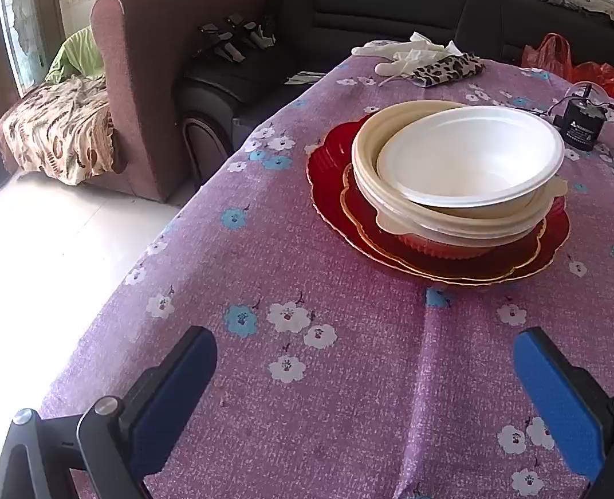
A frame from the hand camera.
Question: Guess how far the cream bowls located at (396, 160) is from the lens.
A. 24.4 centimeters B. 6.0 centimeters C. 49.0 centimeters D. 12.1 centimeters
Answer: A

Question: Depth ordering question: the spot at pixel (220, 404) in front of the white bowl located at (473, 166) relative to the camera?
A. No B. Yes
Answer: B

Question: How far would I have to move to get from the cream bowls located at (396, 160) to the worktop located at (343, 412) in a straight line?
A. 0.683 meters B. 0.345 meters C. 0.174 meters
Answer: C

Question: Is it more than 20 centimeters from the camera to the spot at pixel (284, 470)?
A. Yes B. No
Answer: B

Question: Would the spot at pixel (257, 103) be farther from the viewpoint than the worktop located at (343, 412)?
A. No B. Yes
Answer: B

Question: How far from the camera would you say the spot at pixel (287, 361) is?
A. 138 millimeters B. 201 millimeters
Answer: B

